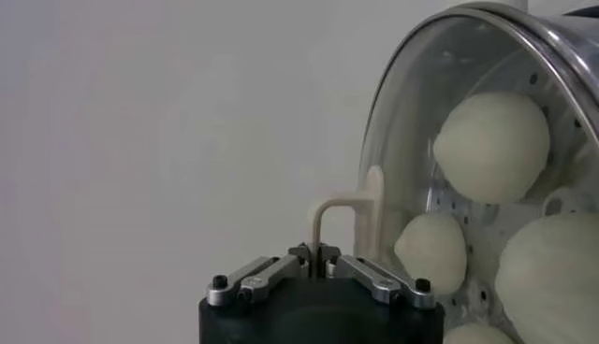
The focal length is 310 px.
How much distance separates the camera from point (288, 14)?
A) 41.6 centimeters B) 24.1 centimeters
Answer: A
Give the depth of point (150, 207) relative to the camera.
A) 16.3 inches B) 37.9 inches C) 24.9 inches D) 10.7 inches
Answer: A
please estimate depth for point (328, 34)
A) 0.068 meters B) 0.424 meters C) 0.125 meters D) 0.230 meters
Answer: B
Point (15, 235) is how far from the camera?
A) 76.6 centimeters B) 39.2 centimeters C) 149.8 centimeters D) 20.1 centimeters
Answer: B
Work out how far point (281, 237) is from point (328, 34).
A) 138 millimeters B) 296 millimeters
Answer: B
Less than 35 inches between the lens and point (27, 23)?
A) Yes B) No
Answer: A
